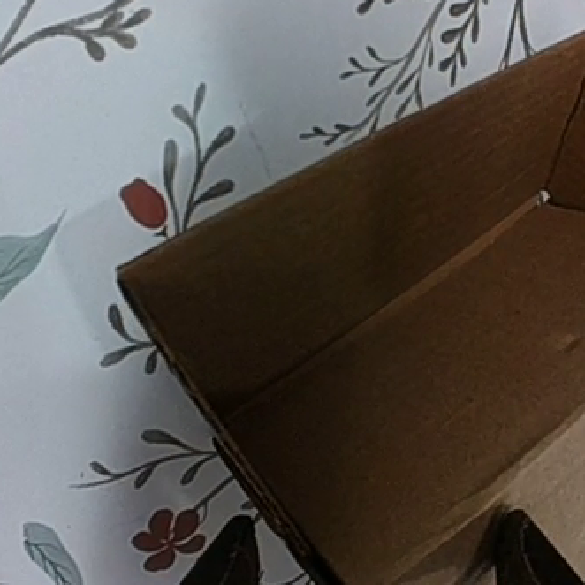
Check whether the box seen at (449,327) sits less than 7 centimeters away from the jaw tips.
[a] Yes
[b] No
a
